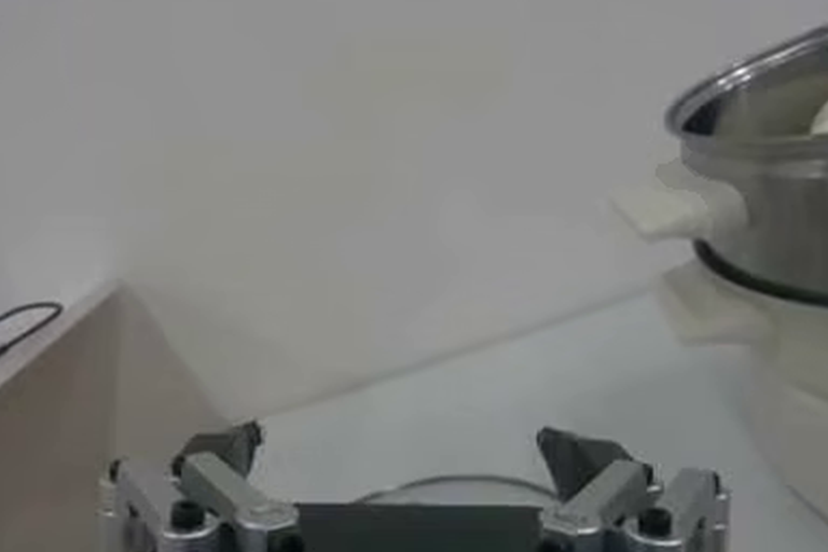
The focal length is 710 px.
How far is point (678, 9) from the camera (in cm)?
62.1
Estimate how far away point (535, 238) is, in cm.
68.8
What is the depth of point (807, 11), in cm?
61.2
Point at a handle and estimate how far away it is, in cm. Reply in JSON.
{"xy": [712, 318], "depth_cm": 35.1}
